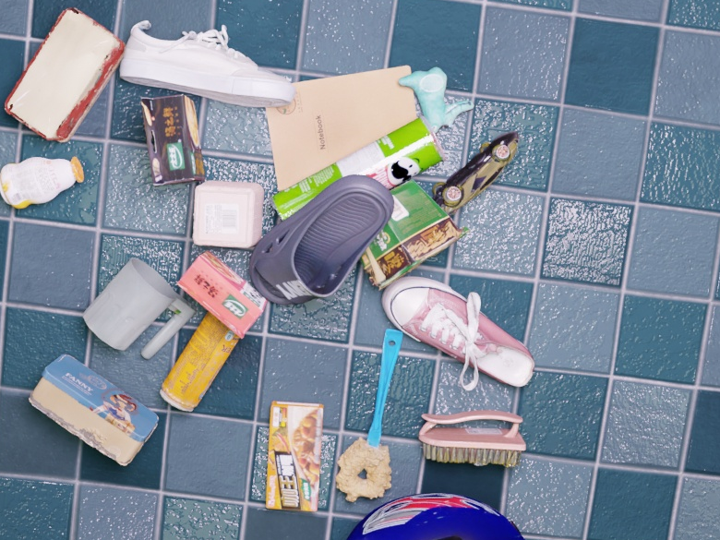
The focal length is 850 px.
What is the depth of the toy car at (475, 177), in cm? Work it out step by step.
Endpoints: (439, 205), (519, 135)
Actual size ≈ 14.5 cm
Size in pixels = √((519 − 439)² + (205 − 135)²) = 106 px
Depth = focal length × actual size / size in pixels = 850 × 14.5 / 106 = 116.3 cm
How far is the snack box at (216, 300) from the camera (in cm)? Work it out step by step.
Endpoints: (190, 264), (256, 320)
Actual size ≈ 11.6 cm
Size in pixels = √((256 − 190)² + (320 − 264)²) = 87 px
Depth = focal length × actual size / size in pixels = 850 × 11.6 / 87 = 113.3 cm
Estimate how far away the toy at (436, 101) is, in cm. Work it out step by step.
Endpoints: (414, 71), (451, 125)
Actual size ≈ 9.0 cm
Size in pixels = √((451 − 414)² + (125 − 71)²) = 65 px
Depth = focal length × actual size / size in pixels = 850 × 9.0 / 65 = 117.7 cm
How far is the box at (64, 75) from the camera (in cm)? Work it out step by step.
Endpoints: (97, 21), (29, 129)
Actual size ≈ 17.2 cm
Size in pixels = √((97 − 29)² + (129 − 21)²) = 128 px
Depth = focal length × actual size / size in pixels = 850 × 17.2 / 128 = 114.2 cm
